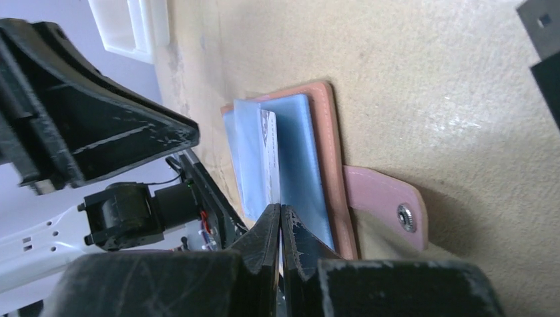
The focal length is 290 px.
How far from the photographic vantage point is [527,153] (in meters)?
0.074

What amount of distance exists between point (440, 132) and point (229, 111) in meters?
0.186

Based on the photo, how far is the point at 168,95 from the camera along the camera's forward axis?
1.728 feet

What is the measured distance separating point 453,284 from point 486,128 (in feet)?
0.223

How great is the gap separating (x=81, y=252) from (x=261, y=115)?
33.0cm

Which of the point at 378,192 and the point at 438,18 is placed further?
the point at 378,192

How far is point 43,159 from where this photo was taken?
0.177 metres

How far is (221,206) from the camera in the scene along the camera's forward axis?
380 millimetres

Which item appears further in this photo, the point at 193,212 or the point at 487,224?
the point at 193,212

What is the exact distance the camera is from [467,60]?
0.080 metres

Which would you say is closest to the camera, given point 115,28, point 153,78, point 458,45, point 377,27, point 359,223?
point 458,45

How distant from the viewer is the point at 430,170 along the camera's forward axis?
100 millimetres

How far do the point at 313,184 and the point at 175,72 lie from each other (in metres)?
0.346

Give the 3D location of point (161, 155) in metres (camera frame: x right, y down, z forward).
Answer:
(-0.087, -0.002, 0.215)

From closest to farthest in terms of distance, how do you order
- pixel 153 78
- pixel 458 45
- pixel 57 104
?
pixel 458 45
pixel 57 104
pixel 153 78

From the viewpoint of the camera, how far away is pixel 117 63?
576 mm

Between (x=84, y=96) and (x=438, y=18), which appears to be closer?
(x=438, y=18)

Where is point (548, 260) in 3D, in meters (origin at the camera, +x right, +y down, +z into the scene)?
(0.072, 0.027, 0.075)

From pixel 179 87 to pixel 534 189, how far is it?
43.0cm

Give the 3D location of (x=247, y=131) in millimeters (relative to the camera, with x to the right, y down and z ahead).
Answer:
(-24, -20, 211)

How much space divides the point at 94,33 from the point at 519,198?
0.658m

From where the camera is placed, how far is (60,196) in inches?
24.70

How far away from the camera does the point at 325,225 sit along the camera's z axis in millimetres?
152
